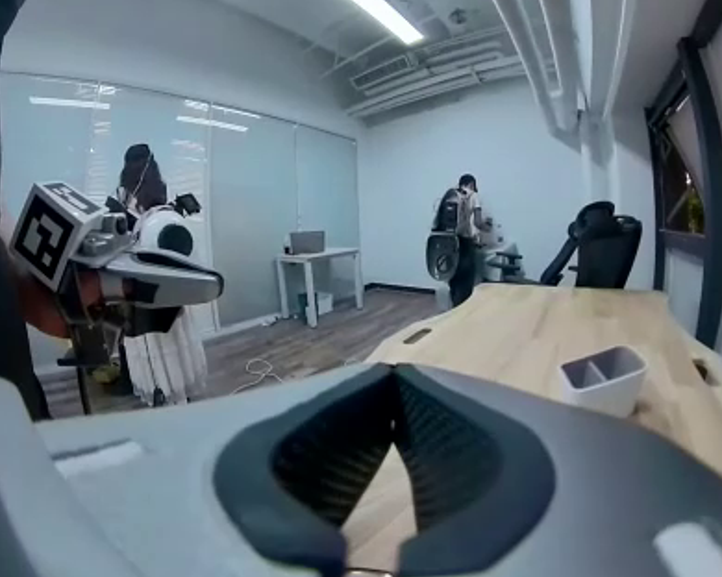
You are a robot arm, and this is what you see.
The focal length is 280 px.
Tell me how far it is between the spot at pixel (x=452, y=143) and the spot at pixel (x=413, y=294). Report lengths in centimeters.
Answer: approx. 220.1 cm
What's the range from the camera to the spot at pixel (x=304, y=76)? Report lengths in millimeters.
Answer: approx. 2936 mm
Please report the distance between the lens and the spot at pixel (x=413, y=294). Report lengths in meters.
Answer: approx. 4.057 m
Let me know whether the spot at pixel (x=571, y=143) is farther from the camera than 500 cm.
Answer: no
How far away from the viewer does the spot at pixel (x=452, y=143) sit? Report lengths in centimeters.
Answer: approx. 309.2 cm
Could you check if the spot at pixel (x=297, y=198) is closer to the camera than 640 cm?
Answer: yes
